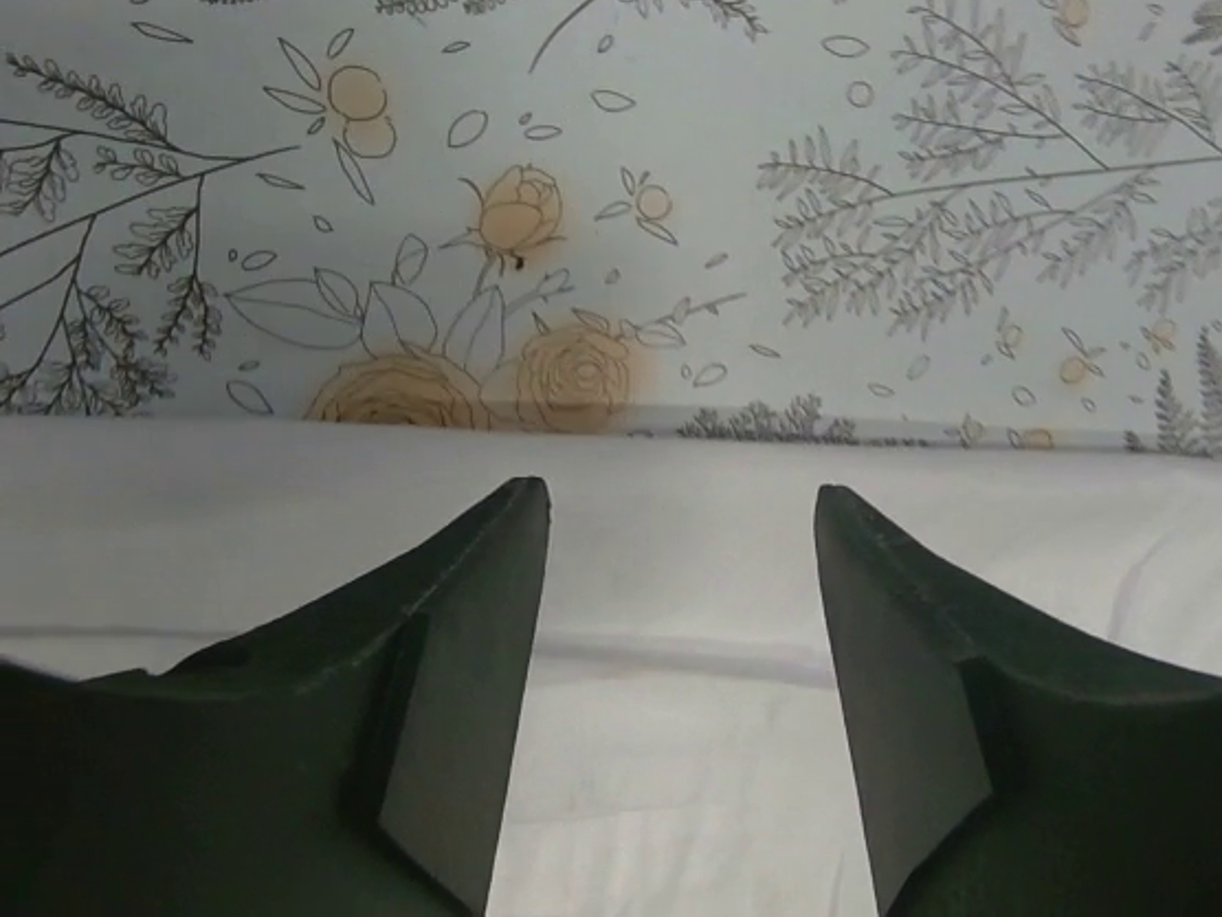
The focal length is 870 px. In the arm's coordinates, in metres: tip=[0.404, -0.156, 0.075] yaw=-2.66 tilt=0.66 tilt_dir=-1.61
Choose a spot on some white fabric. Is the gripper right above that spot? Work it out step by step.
White fabric: pixel (682, 768)
Spot straight below the gripper: (590, 401)
Offset right in the image ≈ 0.022 m
Offset up in the image ≈ -0.111 m
Image right, in the arm's axes = (cos(yaw), sin(yaw)) = (cos(-2.66), sin(-2.66)) = (-0.886, -0.463)
Image up, in the arm's axes = (-sin(yaw), cos(yaw)) = (0.463, -0.886)
Move = offset right * image right + offset up * image up = 0.022 * (-0.886, -0.463) + (-0.111) * (0.463, -0.886) = (-0.071, 0.088) m
New position = tip + move = (0.404, -0.156) + (-0.071, 0.088) = (0.333, -0.068) m
Distance to move = sqrt((-0.071)^2 + 0.088^2) = 0.113 m
Lined up (within 0.02 m)? 0.113 >= 0.02, so no
